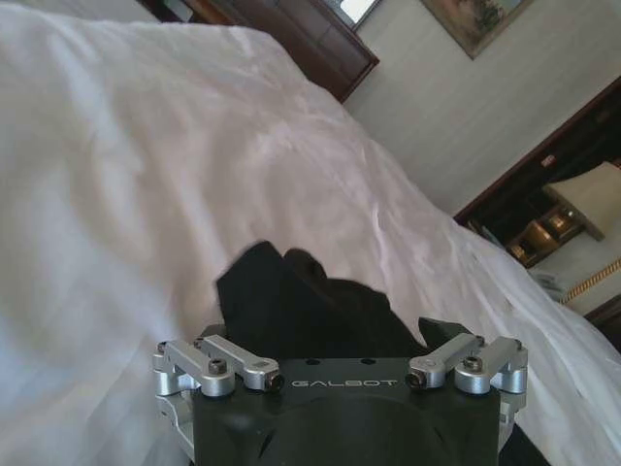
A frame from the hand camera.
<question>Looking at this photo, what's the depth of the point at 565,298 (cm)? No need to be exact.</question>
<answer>roughly 213 centimetres</answer>
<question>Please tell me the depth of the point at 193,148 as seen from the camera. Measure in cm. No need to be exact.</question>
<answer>roughly 34 centimetres</answer>
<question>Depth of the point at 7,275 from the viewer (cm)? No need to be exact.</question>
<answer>roughly 15 centimetres</answer>
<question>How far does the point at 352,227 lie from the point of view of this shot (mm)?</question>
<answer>roughly 500 millimetres</answer>
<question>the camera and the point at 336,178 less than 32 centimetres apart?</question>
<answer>no</answer>
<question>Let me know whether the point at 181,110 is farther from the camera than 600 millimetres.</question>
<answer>no</answer>
